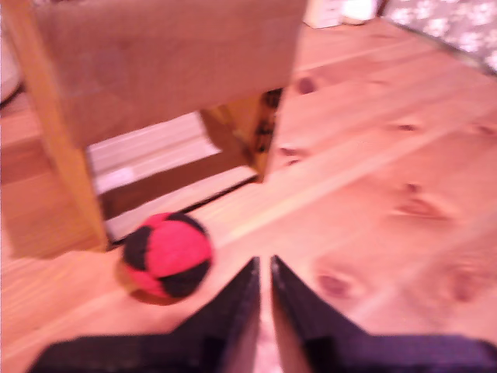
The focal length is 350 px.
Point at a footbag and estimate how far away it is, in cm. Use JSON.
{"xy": [167, 255], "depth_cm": 21.6}
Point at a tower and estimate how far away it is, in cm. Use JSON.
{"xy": [156, 63], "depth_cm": 17.6}
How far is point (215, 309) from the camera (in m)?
0.088
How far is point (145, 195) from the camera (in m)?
0.276
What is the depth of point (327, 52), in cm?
53.6
